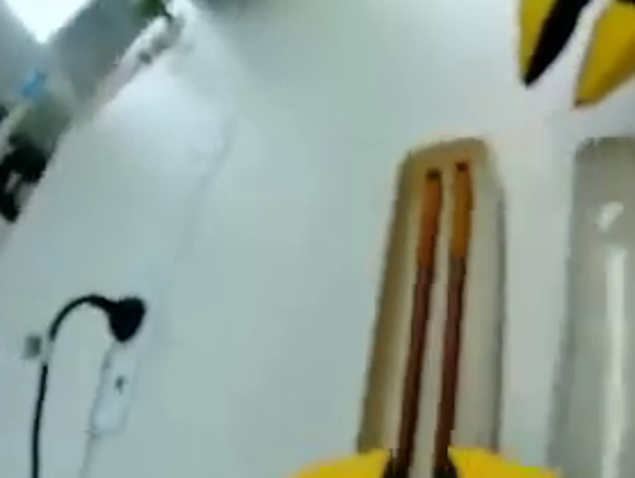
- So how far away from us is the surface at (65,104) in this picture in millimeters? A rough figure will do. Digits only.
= 2638
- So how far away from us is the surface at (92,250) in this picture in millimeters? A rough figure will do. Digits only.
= 478
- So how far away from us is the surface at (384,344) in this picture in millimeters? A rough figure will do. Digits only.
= 203
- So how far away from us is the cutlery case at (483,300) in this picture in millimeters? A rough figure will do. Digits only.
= 199
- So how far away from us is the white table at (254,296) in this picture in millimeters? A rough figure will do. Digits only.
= 292
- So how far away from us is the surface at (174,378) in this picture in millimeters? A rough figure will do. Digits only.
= 291
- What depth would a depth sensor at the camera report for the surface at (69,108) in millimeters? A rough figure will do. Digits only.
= 2669
